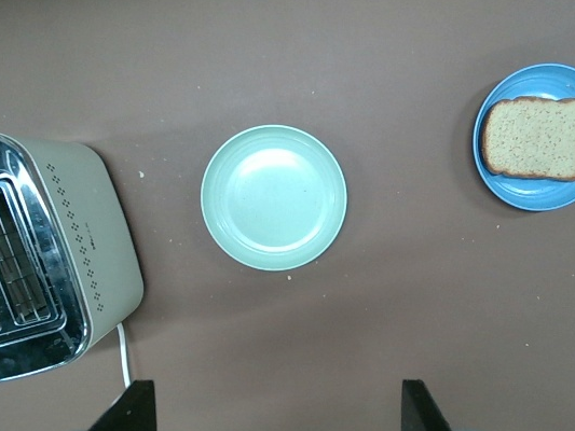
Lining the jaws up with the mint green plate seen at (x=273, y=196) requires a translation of 0.037 metres to the left and 0.073 metres up.
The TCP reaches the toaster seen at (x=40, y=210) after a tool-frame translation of 0.252 metres to the left, 0.060 metres up and 0.250 metres forward.
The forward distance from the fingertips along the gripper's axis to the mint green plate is 0.428 metres.
